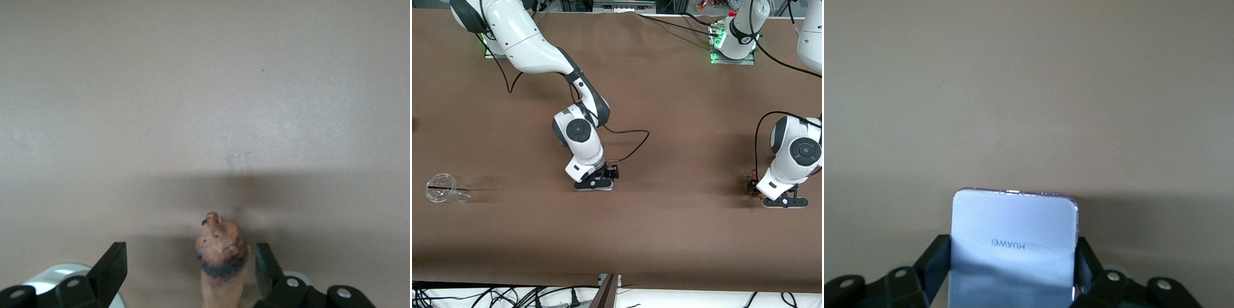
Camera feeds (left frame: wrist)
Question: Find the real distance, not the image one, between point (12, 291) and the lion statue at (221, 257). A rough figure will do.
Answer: 10 cm

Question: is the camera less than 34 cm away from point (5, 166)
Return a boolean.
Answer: true

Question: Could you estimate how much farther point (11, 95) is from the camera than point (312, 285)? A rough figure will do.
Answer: 5 cm

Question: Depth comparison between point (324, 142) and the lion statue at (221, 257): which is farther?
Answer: point (324, 142)

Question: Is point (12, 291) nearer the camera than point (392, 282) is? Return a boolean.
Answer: true

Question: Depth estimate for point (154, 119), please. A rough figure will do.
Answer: 23 cm

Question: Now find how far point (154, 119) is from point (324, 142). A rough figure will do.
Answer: 15 cm

